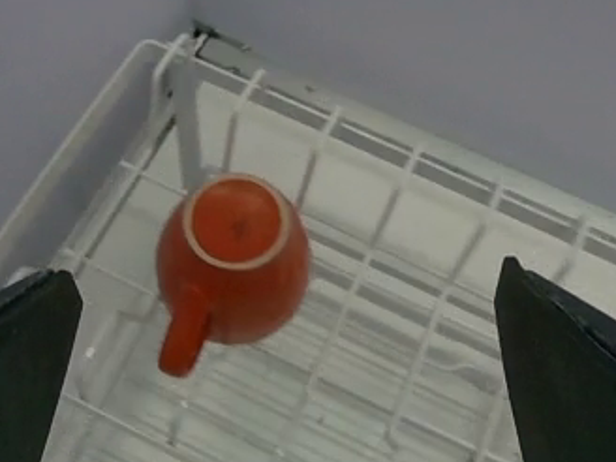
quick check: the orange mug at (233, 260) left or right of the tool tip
Left.
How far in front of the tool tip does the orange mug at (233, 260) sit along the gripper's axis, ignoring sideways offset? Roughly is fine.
0.07 m.
